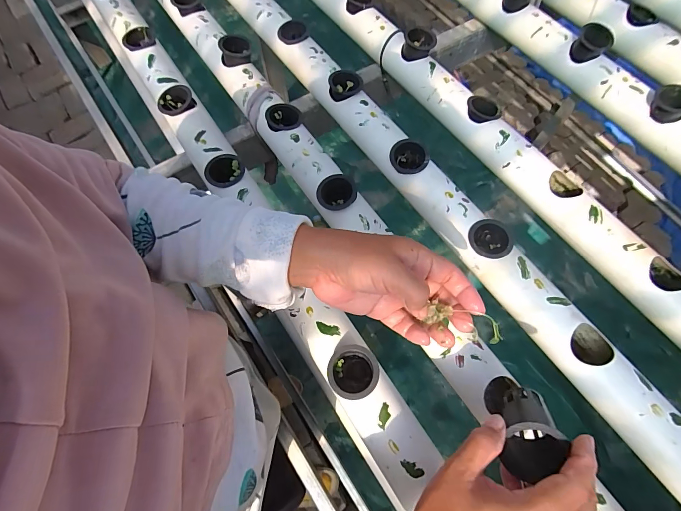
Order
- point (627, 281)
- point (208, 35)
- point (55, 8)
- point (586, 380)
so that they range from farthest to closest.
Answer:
1. point (55, 8)
2. point (208, 35)
3. point (627, 281)
4. point (586, 380)

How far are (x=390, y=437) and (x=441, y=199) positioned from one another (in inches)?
11.23

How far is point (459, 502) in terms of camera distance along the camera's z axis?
0.756 feet

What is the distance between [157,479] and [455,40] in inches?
30.55

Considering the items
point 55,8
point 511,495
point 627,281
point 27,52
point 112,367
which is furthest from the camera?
point 27,52

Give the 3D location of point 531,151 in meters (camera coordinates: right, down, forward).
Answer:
(0.261, -0.142, 0.471)

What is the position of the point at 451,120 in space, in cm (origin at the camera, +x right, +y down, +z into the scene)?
(16.9, -20.6, 52.4)

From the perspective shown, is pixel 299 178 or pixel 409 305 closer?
pixel 409 305

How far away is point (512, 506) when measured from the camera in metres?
0.22

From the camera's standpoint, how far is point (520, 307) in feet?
1.32

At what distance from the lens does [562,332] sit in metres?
0.38

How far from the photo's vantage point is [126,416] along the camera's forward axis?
0.19m

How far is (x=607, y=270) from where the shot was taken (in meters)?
0.44

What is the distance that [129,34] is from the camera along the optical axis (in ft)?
1.86

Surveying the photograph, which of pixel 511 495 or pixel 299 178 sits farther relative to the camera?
pixel 299 178

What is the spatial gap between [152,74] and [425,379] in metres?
1.22

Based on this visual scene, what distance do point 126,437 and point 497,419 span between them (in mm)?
257

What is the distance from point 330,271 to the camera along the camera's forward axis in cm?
25.8

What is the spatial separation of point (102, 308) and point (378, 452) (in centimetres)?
27.7

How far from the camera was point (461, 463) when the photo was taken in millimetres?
248

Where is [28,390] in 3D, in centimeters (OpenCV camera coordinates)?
(-13.9, 6.0, 15.3)

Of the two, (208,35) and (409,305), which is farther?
(208,35)

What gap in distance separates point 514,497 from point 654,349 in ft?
5.25
